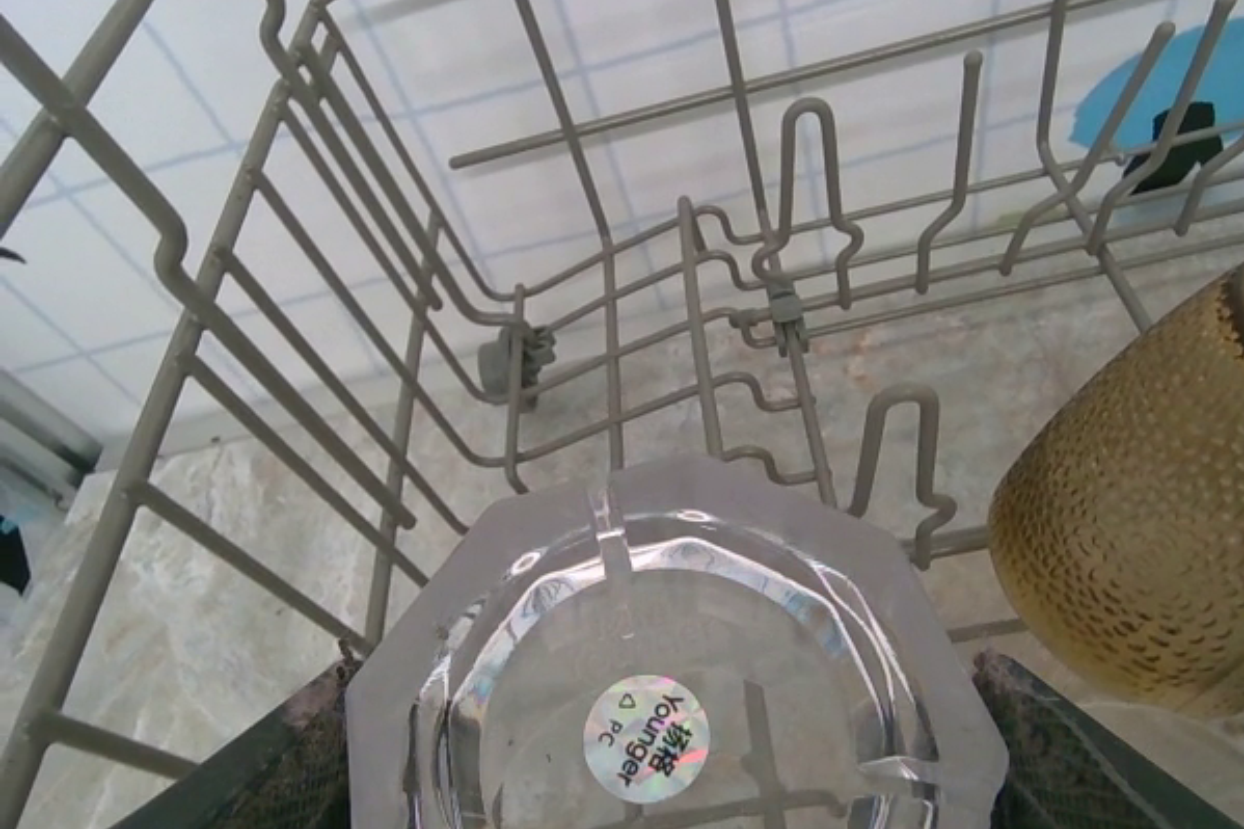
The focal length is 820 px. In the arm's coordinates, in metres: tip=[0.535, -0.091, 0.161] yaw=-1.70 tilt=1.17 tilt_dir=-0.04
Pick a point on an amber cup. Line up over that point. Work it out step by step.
Amber cup: pixel (1174, 507)
Going straight down, the gripper lands at: (673, 706)
Error right in the image ≈ 0.083 m
Error up in the image ≈ 0.045 m
Image right, in the arm's axes = (cos(yaw), sin(yaw)) = (cos(-1.70), sin(-1.70)) = (-0.129, -0.992)
Image up, in the arm's axes = (-sin(yaw), cos(yaw)) = (0.992, -0.129)
Move = error right · image right + error up · image up = 0.083 · (-0.129, -0.992) + 0.045 · (0.992, -0.129) = (0.034, -0.088) m
Goal = tip + move = (0.535, -0.091) + (0.034, -0.088) = (0.569, -0.179) m
Distance to move = √(0.034² + (-0.088)²) = 0.094 m
Already lined up (within 0.02 m)? 0.094 ≥ 0.02, so no
